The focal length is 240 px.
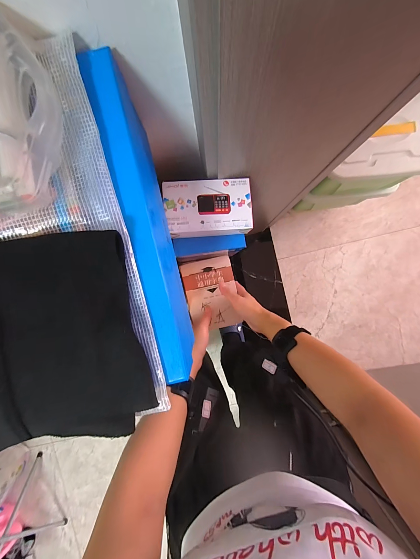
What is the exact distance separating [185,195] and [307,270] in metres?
0.95

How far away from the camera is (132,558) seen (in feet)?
0.67

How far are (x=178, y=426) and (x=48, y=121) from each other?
37.3 centimetres

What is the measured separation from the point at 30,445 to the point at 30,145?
164.5 cm

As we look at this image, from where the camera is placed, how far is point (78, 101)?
19.1cm

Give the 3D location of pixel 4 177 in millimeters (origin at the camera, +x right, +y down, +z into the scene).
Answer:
(-135, -68, 159)

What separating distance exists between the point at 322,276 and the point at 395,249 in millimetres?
385

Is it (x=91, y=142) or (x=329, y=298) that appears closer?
(x=91, y=142)

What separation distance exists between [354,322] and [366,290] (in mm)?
171

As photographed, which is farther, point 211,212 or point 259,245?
point 259,245

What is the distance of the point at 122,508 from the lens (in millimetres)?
242

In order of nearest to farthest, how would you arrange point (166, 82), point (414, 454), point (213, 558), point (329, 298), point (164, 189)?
point (213, 558)
point (414, 454)
point (166, 82)
point (164, 189)
point (329, 298)

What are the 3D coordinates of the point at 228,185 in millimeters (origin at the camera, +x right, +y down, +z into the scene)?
(30, -155, 393)

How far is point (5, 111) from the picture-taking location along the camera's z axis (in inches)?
6.31

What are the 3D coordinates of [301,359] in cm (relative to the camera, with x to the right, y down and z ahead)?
(13.9, 12.3, 36.7)

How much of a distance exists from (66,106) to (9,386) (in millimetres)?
221

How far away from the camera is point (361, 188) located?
0.74 metres

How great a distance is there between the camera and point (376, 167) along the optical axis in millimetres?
593

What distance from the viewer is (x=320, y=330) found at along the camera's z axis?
3.919 ft

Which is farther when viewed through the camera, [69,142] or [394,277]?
[394,277]

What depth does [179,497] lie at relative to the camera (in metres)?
0.35

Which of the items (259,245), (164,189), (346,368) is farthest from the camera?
(259,245)

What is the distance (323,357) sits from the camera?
1.108ft
